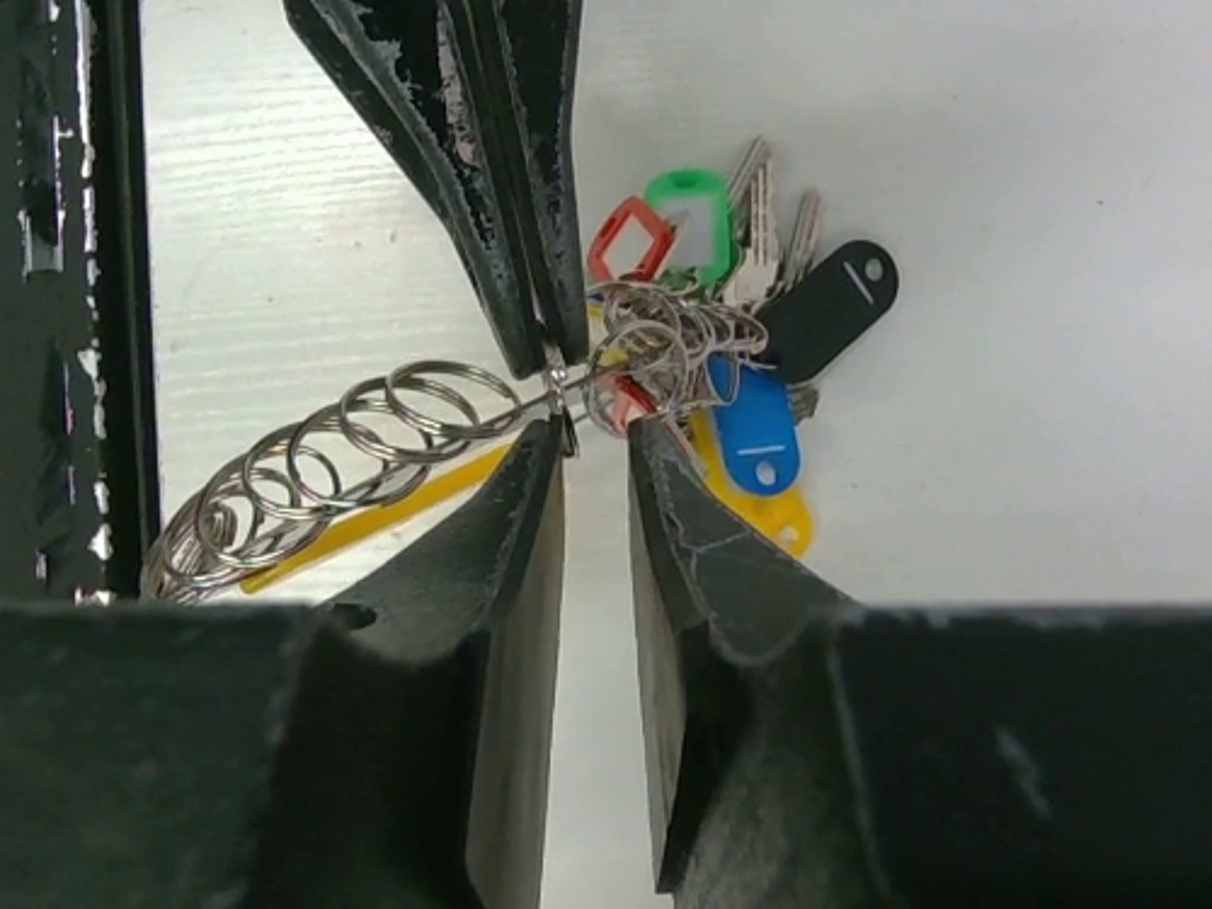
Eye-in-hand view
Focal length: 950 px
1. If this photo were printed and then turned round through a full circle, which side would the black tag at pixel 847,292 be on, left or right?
right
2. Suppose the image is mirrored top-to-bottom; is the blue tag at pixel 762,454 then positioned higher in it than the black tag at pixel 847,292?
yes
